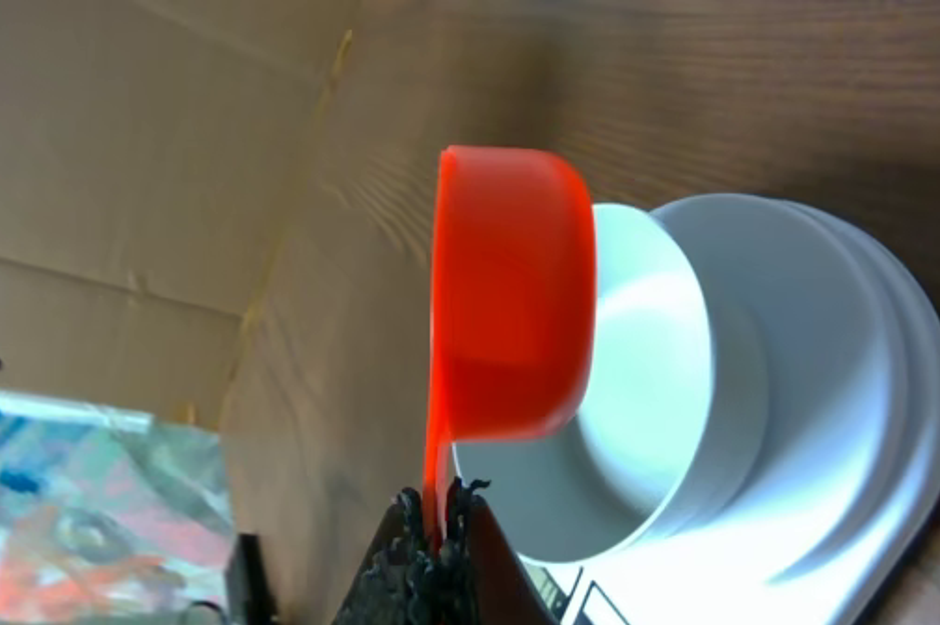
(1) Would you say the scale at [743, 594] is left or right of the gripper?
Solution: My answer: right.
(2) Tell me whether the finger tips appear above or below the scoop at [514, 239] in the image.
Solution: The finger tips appear below the scoop at [514, 239] in the image.
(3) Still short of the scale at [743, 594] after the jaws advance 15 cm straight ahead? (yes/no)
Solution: No
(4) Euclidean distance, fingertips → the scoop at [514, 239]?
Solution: Looks like 5.5 cm.
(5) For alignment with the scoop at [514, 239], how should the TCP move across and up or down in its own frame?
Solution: In the end effector's frame, pointing the fingers straight at the scoop at [514, 239] calls for a shift of 1.7 cm to the right and 4.2 cm up.
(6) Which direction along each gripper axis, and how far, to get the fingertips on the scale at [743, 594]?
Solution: Move 10.3 cm to the right, 8.5 cm down and 6.8 cm forward.
